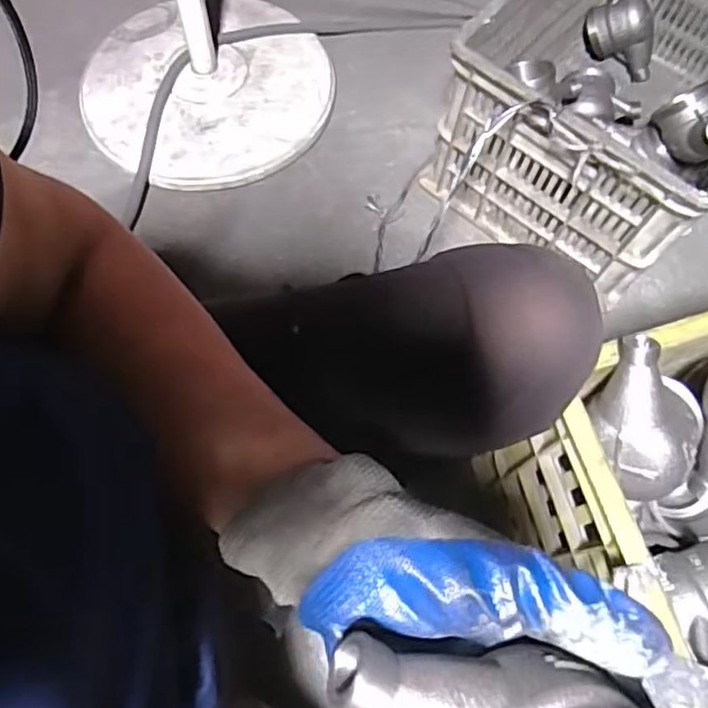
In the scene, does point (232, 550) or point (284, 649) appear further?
point (284, 649)

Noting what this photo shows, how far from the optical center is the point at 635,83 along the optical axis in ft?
3.26

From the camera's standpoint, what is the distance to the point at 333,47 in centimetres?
100.1

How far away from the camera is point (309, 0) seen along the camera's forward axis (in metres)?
1.04

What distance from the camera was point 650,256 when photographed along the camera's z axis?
741mm

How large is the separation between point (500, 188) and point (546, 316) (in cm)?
47.6

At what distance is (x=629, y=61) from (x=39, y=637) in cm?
106.1

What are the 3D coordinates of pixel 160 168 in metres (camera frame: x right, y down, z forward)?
(-0.276, -0.266, 0.884)

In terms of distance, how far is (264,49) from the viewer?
0.94m

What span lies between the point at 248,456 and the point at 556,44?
89.3 cm

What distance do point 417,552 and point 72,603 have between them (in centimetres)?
12.9

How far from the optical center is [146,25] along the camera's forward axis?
0.95m

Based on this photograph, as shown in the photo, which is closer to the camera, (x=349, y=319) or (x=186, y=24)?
(x=349, y=319)

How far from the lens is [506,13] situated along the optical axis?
2.292 feet

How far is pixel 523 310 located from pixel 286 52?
740mm

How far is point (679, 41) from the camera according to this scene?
3.068 ft

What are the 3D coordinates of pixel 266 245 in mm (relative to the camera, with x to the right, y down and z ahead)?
(-127, -159, 915)

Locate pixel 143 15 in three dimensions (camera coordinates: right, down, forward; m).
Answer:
(-0.334, -0.537, 0.954)

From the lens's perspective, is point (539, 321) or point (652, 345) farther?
point (652, 345)

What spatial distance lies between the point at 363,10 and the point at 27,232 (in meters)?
0.94

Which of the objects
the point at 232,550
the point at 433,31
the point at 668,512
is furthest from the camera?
the point at 433,31

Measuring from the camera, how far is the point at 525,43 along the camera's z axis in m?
0.84

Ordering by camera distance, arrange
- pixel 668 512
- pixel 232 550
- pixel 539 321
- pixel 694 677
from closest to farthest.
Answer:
1. pixel 232 550
2. pixel 539 321
3. pixel 694 677
4. pixel 668 512
